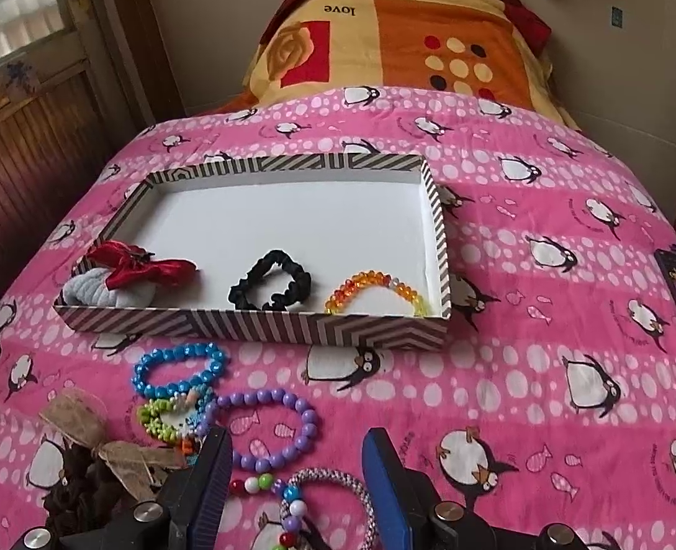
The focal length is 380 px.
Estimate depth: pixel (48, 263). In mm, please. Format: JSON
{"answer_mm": 368}

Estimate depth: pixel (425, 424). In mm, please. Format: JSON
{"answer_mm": 221}

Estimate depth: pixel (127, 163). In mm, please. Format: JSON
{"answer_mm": 510}

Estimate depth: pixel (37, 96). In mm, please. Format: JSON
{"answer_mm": 461}

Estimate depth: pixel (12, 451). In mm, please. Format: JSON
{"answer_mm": 202}

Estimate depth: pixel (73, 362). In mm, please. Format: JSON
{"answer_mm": 269}

